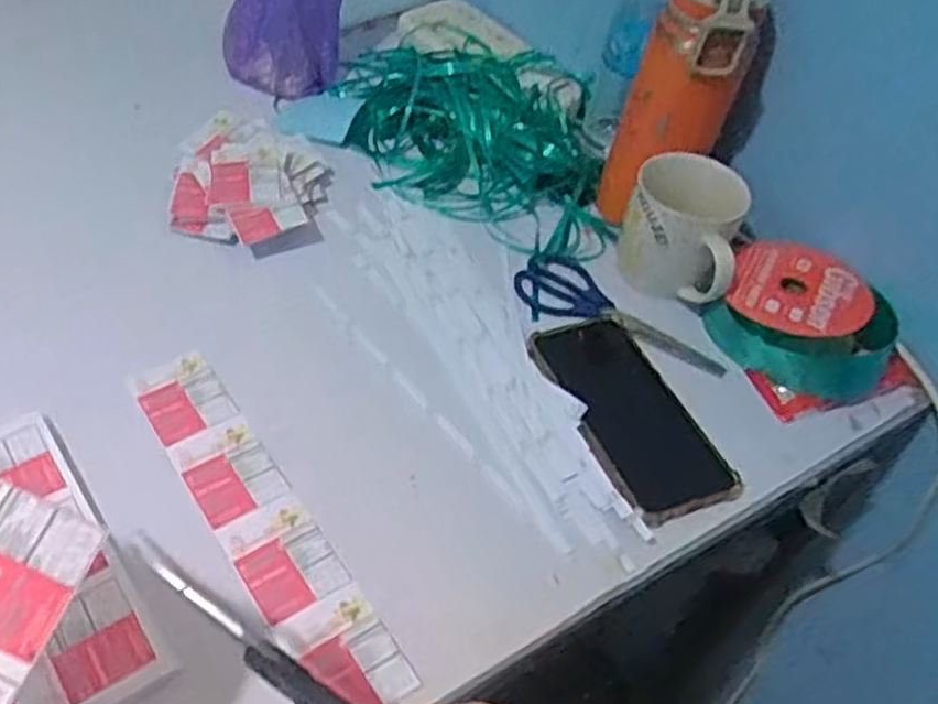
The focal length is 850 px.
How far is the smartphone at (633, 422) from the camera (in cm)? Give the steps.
Edges: (559, 326), (699, 509)
True span across the view ≈ 16.3 cm
Apparent span = √((699 - 559)² + (509 - 326)²) = 230 px
Depth = focal length × true span / apparent span = 850 × 16.3 / 230 = 60.2 cm
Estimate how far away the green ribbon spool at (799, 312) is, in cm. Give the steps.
Edges: (706, 306), (875, 390)
True span across the view ≈ 14.2 cm
Apparent span = √((875 - 706)² + (390 - 306)²) = 189 px
Depth = focal length × true span / apparent span = 850 × 14.2 / 189 = 63.9 cm
